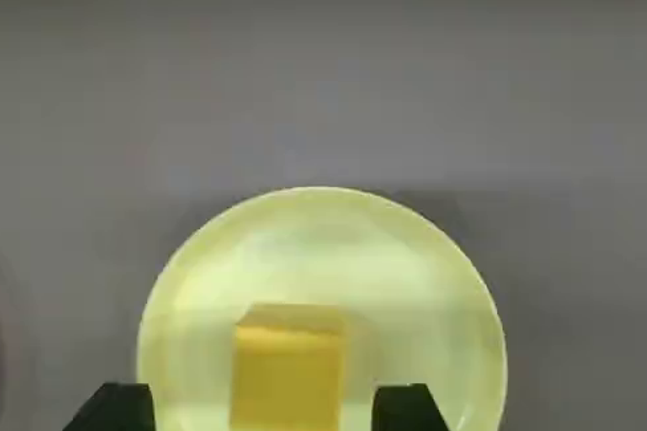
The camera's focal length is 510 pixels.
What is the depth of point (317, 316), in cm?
26.1
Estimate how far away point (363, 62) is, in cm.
26.7
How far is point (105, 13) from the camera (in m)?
0.27
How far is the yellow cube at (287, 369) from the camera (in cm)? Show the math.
Real size ~ 4.8 cm
Opposite edges: (234, 366), (342, 373)
Size in pixels = sqrt((342 - 234)**2 + (373 - 366)**2) = 108 px
Depth = focal length * real size / size in pixels = 510 * 4.8 / 108 = 22.7 cm
